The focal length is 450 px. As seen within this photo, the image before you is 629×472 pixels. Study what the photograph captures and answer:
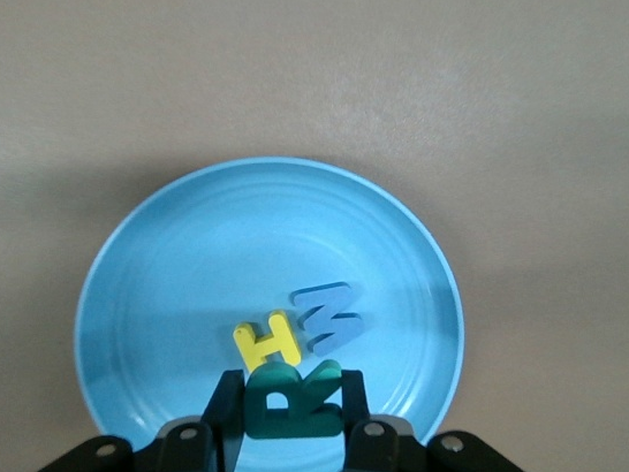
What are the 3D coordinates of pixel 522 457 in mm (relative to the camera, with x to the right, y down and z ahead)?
(130, 139, 277)

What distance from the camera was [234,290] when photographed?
0.242 meters

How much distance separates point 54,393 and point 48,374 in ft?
0.038

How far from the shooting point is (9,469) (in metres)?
0.261

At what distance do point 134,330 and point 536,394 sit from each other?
0.238 m

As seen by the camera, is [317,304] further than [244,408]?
Yes

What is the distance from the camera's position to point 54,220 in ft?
0.780

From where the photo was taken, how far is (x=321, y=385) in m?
0.146

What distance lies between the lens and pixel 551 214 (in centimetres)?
25.0

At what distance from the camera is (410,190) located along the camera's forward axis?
9.60 inches

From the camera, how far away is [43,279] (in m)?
0.243

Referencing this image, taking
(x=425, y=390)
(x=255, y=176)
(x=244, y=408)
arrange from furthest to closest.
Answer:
(x=425, y=390), (x=255, y=176), (x=244, y=408)

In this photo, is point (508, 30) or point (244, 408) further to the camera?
point (508, 30)

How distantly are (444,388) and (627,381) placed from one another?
12.6 centimetres

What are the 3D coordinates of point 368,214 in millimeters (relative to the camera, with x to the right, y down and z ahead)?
(28, -11, 233)

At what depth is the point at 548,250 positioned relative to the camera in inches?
9.99

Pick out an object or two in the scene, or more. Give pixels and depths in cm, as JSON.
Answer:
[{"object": "blue plate", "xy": [169, 263], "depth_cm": 23.5}]

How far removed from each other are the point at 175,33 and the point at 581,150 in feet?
0.745
